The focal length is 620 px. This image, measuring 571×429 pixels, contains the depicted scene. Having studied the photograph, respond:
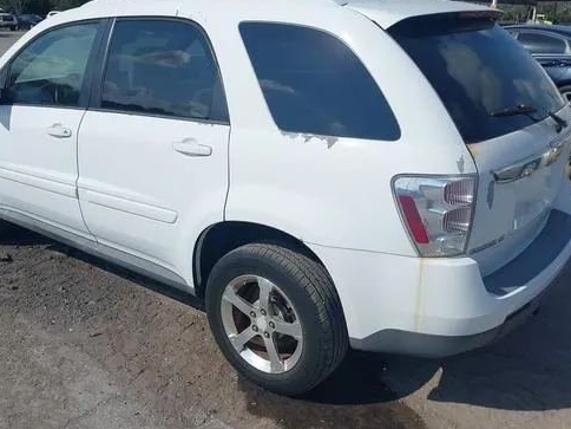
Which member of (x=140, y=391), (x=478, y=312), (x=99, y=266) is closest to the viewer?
(x=478, y=312)

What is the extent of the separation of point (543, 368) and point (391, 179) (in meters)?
1.67

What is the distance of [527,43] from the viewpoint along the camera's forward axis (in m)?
11.0

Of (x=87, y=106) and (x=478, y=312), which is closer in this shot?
(x=478, y=312)

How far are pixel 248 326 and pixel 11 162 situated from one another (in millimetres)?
2060

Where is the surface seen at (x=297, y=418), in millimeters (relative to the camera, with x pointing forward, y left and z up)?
(2933, -58, -969)

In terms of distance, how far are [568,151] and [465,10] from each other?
95 centimetres

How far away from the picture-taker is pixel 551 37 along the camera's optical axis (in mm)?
10780

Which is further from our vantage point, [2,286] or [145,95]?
[2,286]

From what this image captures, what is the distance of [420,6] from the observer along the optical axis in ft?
9.89

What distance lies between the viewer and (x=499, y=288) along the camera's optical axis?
268 cm

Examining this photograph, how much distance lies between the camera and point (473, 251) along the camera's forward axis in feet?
8.42

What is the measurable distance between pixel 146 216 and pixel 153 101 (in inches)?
24.3

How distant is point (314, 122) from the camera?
2.71m

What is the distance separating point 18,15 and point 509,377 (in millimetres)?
63039

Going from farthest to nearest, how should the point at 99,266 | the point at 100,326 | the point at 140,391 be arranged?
the point at 99,266 > the point at 100,326 > the point at 140,391

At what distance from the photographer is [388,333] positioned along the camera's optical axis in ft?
8.75

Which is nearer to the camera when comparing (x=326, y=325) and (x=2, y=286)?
(x=326, y=325)

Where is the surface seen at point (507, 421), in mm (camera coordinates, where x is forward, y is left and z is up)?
(2974, -1053, -980)

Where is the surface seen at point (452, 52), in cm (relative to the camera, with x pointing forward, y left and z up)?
(285, -75, 72)

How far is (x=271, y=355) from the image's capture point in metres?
3.05

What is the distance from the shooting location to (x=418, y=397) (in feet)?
10.3

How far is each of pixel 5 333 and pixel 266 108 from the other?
2.10 m
